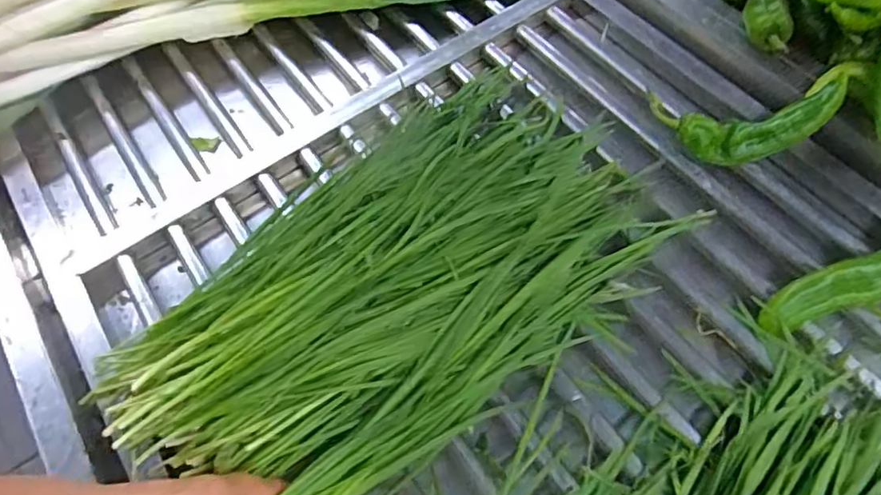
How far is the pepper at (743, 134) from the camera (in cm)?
54.9
